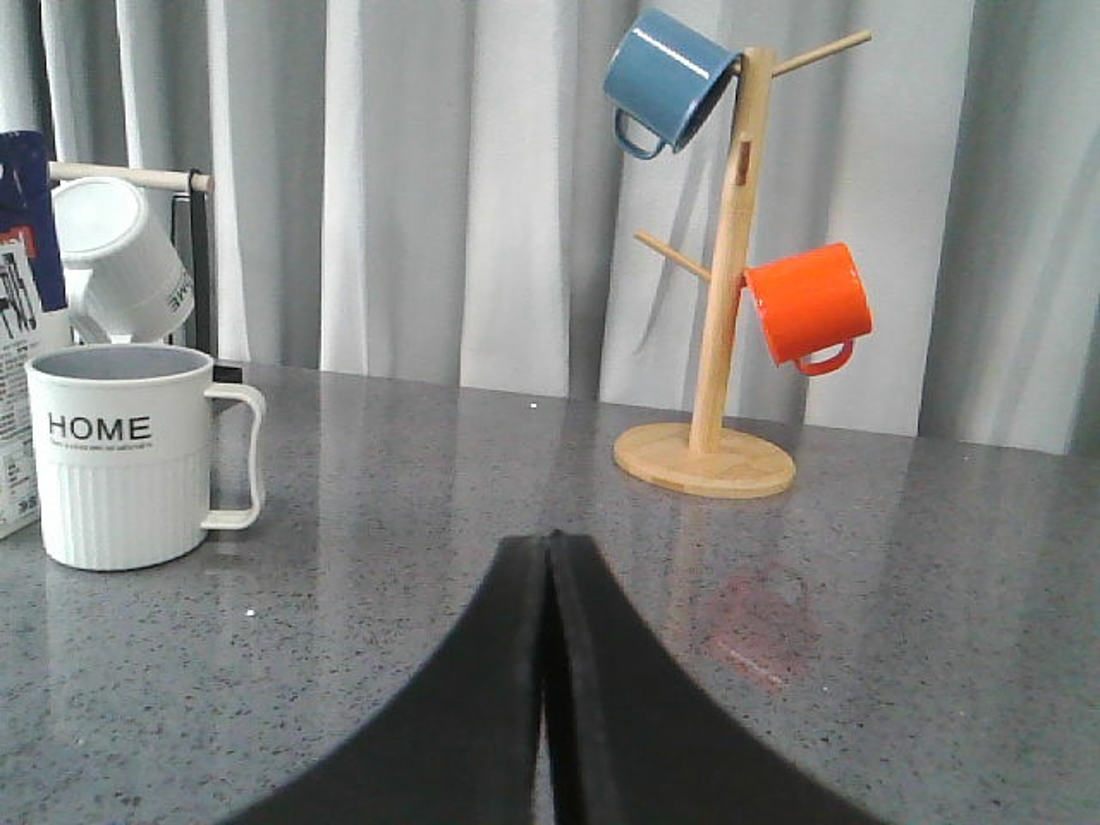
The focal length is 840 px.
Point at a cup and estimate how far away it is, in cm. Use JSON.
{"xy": [119, 454], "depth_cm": 39.6}
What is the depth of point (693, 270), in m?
0.600
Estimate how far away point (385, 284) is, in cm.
79.3
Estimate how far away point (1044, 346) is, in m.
0.706
